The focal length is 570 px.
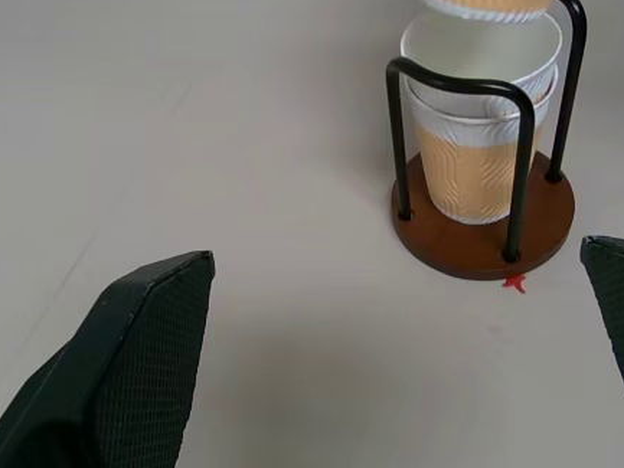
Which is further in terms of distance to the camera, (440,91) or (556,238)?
(556,238)

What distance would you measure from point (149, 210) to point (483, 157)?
22.2cm

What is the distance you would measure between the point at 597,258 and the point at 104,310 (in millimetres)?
81

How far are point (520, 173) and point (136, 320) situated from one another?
0.214 metres

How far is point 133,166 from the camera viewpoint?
0.407 metres

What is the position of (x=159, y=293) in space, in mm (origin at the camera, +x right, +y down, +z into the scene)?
(-21, 8, 81)

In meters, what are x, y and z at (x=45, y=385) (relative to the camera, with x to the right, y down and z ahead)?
(-0.030, 0.017, 0.065)

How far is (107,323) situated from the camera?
7.4 centimetres

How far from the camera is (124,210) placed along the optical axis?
38.3cm

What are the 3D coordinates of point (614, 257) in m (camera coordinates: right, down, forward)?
(0.050, 0.004, 0.093)

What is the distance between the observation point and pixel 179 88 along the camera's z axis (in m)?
0.452

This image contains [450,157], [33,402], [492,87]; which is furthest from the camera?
[450,157]

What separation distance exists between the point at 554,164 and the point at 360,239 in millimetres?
118

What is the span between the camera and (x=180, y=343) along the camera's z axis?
0.290ft

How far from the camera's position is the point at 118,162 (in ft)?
1.354

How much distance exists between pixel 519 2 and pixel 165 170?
0.871 ft

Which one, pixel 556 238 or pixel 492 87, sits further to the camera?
pixel 556 238

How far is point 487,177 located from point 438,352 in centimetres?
9.1

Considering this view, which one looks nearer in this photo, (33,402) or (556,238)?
(33,402)

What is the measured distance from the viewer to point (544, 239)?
0.306 m

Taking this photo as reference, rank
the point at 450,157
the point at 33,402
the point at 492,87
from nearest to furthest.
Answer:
the point at 33,402 → the point at 492,87 → the point at 450,157

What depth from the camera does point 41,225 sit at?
1.275 feet

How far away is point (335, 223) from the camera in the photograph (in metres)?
0.346
